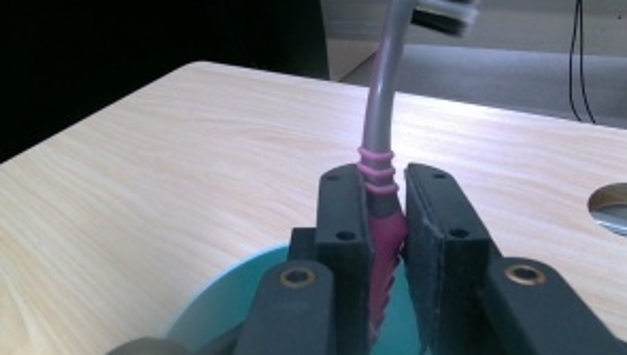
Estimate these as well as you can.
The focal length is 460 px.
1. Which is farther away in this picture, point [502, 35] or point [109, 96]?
Point [502, 35].
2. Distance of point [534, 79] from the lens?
About 158.9 centimeters.
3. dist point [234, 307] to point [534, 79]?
About 169.5 centimeters.
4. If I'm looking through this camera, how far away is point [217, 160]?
About 41.1 centimeters.
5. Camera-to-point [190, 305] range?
About 14.2 centimeters.
